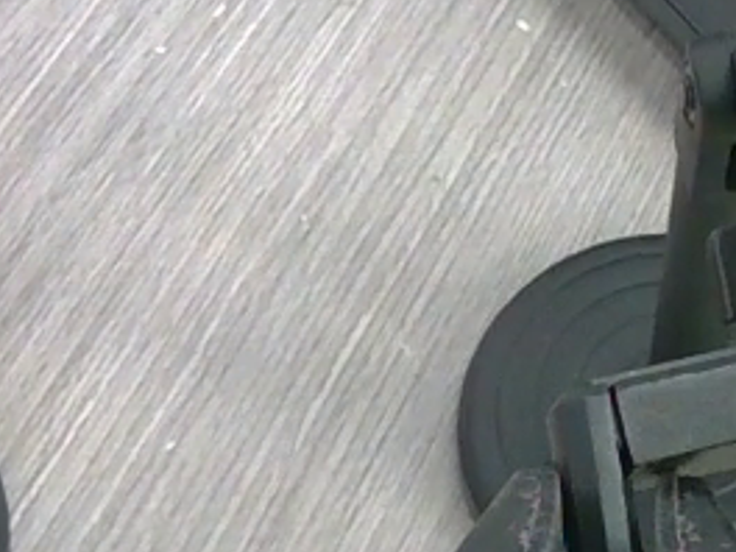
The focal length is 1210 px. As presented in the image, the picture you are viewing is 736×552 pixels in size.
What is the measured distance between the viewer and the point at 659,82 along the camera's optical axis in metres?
0.37

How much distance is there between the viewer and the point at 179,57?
38.0 cm

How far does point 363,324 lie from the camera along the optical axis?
0.34 meters

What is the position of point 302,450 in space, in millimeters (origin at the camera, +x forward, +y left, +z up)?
(327, 16, -46)

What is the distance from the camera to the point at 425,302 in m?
0.34

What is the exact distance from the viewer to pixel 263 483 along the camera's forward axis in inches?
12.75

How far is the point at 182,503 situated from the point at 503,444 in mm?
84

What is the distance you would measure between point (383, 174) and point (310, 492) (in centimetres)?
9.6

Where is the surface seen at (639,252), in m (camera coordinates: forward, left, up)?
(0.334, -0.077, 0.007)

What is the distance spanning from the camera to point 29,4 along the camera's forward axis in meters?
0.39

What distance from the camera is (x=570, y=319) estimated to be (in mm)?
326

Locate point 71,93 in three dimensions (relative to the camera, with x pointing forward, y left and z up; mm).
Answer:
(377, 83, 52)

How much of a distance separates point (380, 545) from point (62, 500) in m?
0.08

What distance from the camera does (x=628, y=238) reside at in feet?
1.14

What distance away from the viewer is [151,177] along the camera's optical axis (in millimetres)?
364

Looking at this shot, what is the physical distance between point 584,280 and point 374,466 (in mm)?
76
